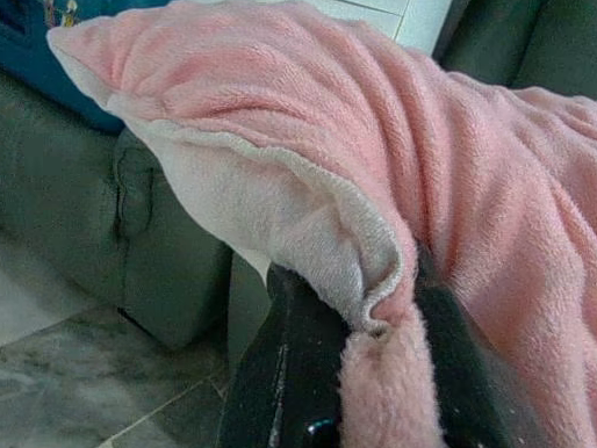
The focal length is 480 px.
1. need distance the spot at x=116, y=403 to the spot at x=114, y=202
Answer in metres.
0.420
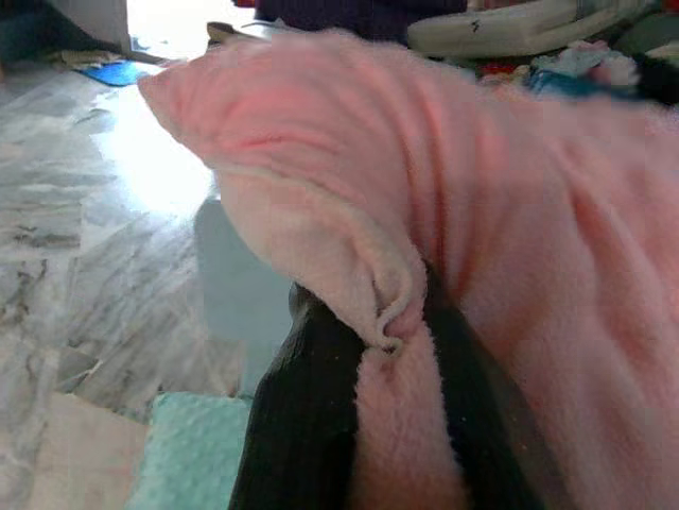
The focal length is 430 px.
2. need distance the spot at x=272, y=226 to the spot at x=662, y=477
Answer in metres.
0.076
